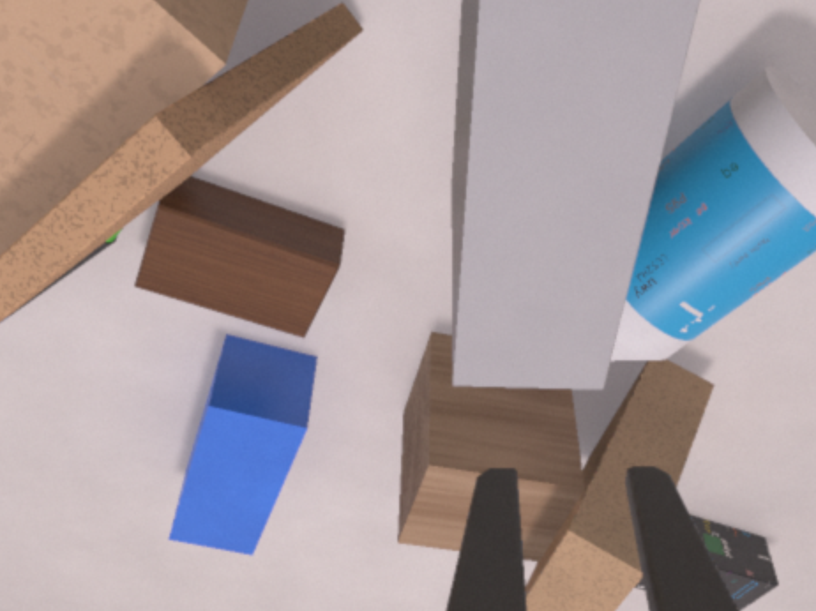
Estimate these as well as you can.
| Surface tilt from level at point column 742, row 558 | 90° |
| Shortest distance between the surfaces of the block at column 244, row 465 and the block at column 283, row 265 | 0.034 m |
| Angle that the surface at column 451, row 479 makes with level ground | 0° |
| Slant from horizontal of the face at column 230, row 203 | 90° |
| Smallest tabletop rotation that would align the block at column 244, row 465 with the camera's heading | 17° |
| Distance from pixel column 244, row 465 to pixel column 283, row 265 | 0.110 m |
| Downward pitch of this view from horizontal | 46° |
